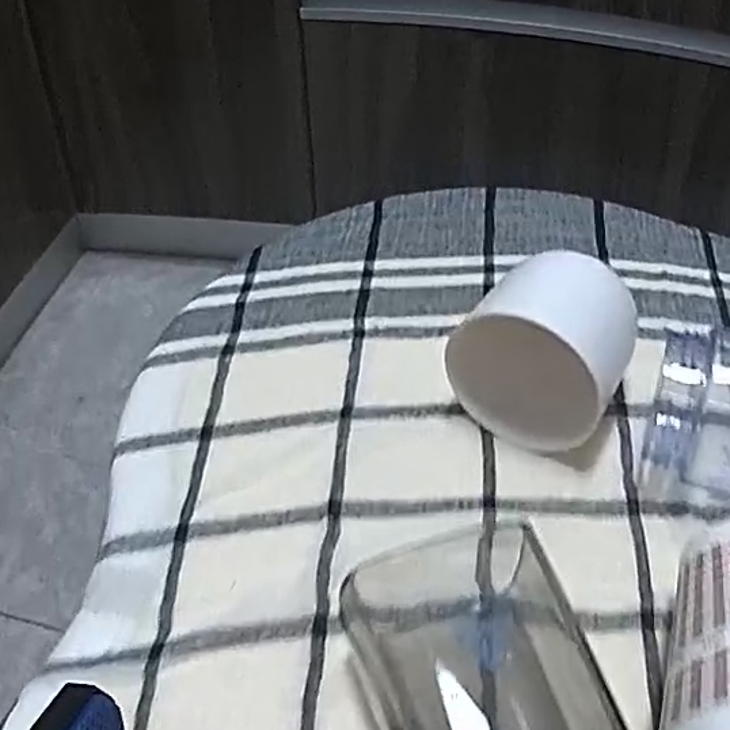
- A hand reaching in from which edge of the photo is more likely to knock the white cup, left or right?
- right
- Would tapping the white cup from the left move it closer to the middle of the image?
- no
